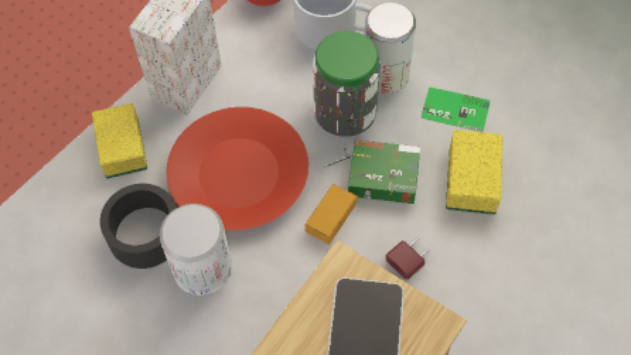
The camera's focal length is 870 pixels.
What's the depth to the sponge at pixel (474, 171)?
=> 43.6 in
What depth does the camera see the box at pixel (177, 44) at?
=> 42.8 in
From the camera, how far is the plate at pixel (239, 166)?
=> 45.6 in
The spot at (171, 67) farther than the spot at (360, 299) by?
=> 6.6 in
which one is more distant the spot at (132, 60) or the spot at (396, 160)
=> the spot at (132, 60)
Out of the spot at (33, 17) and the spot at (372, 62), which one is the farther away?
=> the spot at (33, 17)
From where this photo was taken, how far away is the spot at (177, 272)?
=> 40.2 in
